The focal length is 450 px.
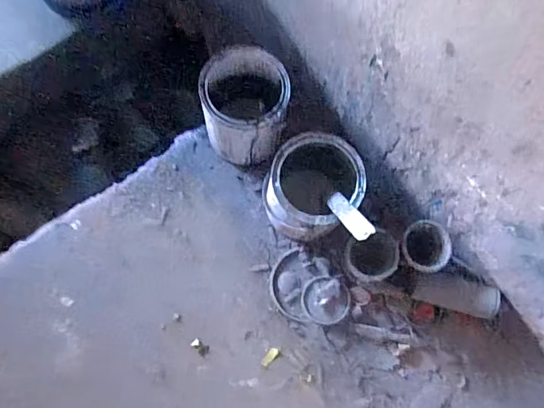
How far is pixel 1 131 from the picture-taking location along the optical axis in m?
1.16

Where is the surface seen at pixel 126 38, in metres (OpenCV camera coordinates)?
(-0.376, -0.428, 1.158)

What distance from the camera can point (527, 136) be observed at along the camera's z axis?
573mm

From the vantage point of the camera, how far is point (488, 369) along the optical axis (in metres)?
0.94

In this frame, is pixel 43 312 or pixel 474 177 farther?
pixel 43 312

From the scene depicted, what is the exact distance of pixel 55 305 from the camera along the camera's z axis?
934 mm

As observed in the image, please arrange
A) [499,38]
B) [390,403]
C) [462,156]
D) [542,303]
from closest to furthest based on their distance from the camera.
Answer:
1. [499,38]
2. [462,156]
3. [542,303]
4. [390,403]

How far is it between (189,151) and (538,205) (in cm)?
69.3

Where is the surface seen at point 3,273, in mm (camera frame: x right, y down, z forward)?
(-585, 151, 978)

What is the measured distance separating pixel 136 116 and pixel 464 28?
3.163 feet

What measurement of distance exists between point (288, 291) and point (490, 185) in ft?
1.47

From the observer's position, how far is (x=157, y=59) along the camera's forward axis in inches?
48.04

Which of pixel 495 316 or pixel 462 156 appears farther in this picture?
pixel 495 316

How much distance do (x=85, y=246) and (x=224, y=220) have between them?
0.30m

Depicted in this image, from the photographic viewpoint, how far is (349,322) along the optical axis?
91.9cm

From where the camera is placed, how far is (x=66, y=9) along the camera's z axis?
105.7 cm

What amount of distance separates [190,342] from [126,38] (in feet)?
2.56

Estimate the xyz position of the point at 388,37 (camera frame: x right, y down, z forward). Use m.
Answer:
(0.174, -0.249, 0.671)

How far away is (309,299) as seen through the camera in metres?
0.94

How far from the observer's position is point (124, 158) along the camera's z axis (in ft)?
4.25

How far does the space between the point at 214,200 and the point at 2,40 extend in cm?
79.1

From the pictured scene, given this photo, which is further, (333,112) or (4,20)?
(4,20)

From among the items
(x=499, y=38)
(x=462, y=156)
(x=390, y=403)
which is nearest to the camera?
(x=499, y=38)
